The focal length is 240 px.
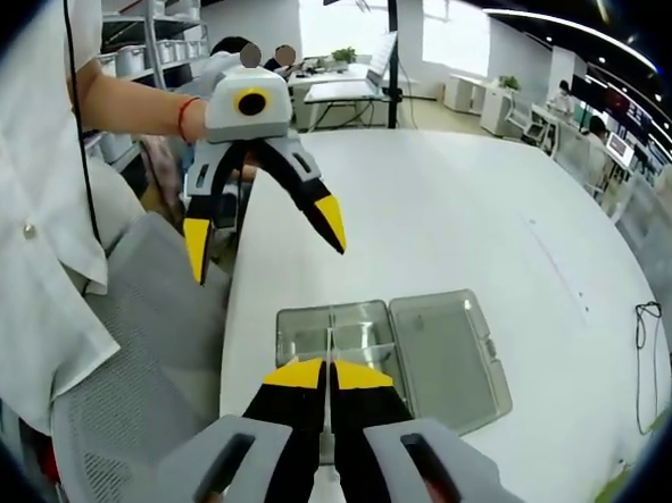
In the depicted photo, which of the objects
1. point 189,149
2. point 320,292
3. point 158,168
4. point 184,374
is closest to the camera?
point 184,374

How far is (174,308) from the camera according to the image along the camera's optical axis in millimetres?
233

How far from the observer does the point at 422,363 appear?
21.7 centimetres

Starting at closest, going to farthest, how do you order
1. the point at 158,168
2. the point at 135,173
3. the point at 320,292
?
1. the point at 320,292
2. the point at 158,168
3. the point at 135,173

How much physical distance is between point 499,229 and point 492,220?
0.088 ft

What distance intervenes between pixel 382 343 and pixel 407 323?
36 mm

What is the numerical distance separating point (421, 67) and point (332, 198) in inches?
197.71

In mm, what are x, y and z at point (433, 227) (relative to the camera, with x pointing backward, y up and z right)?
(-389, 41, 168)

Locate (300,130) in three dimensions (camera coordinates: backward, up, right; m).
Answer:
(-2.510, 1.407, -0.398)

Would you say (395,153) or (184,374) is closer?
(184,374)

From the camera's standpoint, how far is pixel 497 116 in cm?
249.7

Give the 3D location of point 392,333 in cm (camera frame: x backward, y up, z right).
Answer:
(-22.9, -8.2, 5.8)

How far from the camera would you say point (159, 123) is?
0.688ft

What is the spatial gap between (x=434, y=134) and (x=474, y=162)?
0.202 meters

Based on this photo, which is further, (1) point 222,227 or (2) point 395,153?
(1) point 222,227

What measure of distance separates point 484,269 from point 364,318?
0.215 m

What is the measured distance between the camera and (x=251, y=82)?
14.3cm

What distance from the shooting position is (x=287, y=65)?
2.592 meters

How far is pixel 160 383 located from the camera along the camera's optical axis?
0.177m

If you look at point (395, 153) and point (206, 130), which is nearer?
point (206, 130)

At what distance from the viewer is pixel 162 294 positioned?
0.726 ft

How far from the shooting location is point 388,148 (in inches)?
23.81

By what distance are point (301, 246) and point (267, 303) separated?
0.350 ft
